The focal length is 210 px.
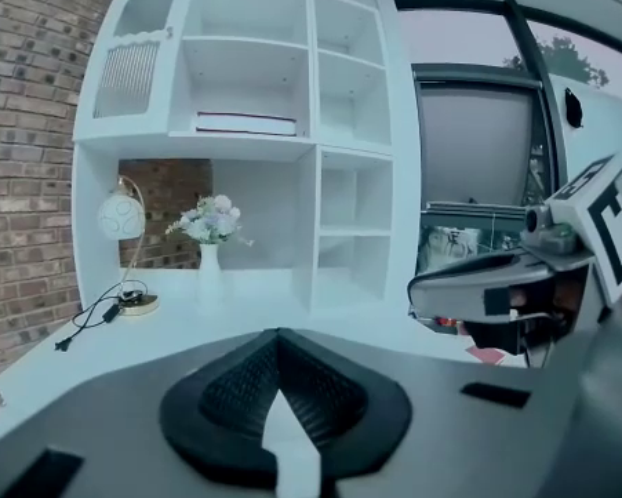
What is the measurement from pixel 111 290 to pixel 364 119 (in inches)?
42.82

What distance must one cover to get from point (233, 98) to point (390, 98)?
56.7cm

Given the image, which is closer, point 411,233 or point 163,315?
point 163,315

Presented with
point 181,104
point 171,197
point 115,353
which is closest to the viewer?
point 115,353

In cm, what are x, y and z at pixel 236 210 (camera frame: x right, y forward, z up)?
(-24.0, 63.6, 12.4)

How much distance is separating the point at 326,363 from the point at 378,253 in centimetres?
70.0

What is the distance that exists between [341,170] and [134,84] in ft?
2.524

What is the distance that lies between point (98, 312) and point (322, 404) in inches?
27.64

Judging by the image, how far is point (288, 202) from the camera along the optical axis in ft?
3.367

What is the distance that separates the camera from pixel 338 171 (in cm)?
82.3

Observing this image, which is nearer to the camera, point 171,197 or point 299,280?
point 299,280

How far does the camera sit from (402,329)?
0.569m

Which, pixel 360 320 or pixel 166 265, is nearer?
pixel 360 320

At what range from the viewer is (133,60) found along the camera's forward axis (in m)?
0.297

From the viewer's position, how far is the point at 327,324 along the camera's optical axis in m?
0.578

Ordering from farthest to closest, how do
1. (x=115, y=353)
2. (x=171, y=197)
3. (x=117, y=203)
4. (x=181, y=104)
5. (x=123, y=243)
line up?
1. (x=171, y=197)
2. (x=123, y=243)
3. (x=181, y=104)
4. (x=117, y=203)
5. (x=115, y=353)

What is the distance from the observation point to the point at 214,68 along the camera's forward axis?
1.644ft

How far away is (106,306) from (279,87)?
98.3cm

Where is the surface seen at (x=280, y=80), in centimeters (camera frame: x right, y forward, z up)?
(-9.2, 62.4, 62.7)

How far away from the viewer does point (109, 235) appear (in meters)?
0.376

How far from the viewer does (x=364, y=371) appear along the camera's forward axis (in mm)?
71

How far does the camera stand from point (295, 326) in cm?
55.9

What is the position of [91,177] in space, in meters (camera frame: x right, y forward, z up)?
(-0.645, 0.388, 0.199)
